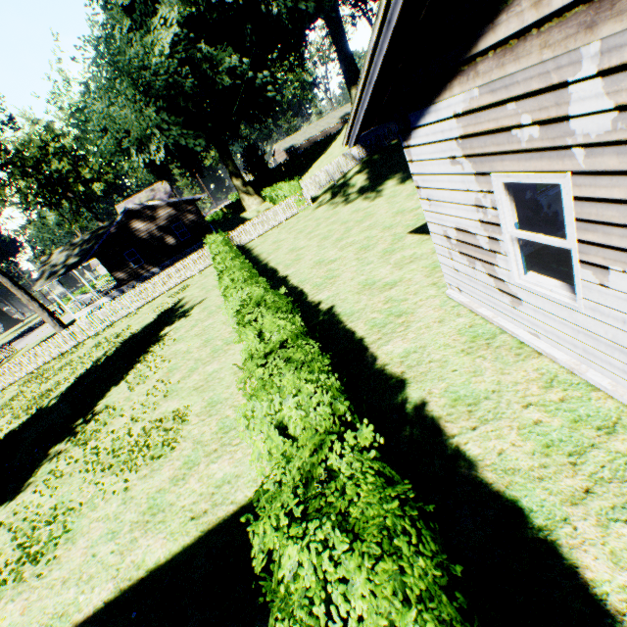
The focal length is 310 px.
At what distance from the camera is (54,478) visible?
8.25 metres

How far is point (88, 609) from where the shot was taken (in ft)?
15.1

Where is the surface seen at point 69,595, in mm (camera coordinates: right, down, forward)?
(-3889, 4482, 4988)

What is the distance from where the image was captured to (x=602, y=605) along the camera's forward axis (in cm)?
250

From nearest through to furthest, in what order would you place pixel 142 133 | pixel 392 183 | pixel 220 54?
pixel 392 183 → pixel 220 54 → pixel 142 133

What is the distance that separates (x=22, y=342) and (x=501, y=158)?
189 feet

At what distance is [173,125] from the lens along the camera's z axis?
3127 centimetres

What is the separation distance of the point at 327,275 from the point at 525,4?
8.66m

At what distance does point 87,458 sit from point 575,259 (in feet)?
35.9

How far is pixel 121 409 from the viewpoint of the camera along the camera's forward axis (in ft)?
32.0

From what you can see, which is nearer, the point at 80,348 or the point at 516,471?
the point at 516,471

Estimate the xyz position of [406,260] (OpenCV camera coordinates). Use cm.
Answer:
(270, -156, 914)

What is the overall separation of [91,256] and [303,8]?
27.9 meters

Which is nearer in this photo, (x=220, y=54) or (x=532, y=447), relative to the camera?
(x=532, y=447)

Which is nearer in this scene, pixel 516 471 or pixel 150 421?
pixel 516 471

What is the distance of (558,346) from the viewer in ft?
13.9

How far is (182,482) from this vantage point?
5883mm

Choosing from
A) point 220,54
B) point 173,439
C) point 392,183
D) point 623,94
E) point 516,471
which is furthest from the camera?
point 220,54

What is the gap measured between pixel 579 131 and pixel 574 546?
3.62 metres

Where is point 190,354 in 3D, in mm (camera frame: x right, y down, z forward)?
(-4293, 1419, 10945)

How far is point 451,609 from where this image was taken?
1.63 metres

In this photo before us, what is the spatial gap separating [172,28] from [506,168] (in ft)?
99.3

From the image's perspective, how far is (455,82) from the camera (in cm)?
357
